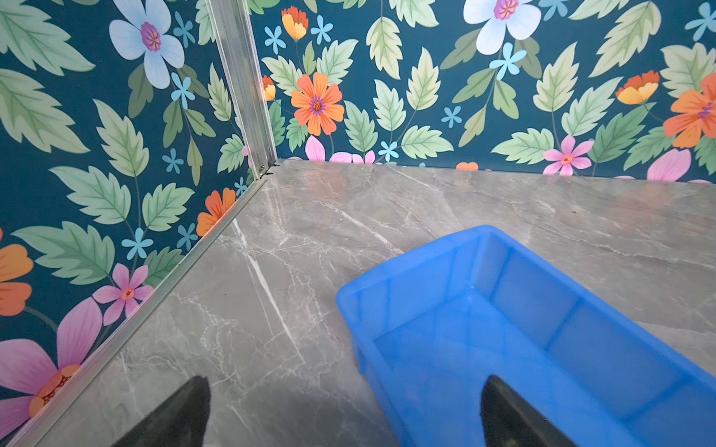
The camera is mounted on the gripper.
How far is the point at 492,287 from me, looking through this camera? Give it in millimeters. Close to 222 mm.
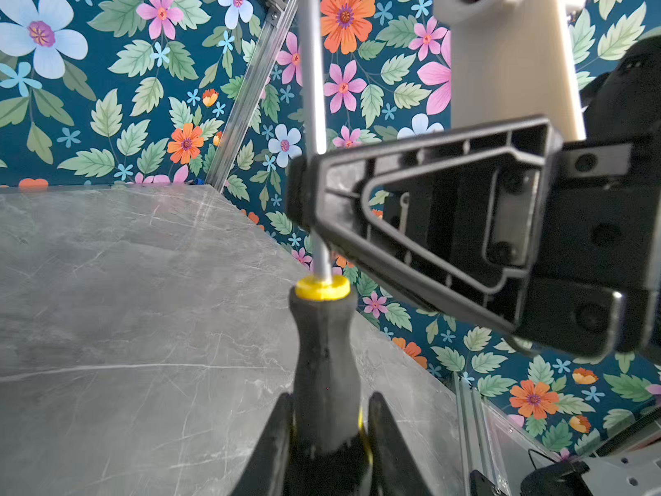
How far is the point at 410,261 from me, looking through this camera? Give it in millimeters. Close to 83 mm.
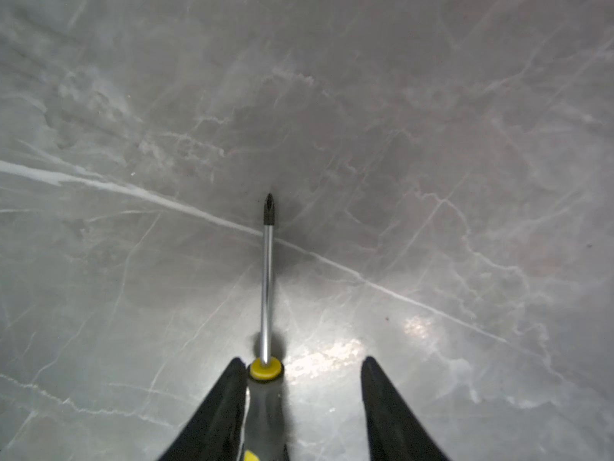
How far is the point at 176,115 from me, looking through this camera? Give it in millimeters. Close to 111 mm.
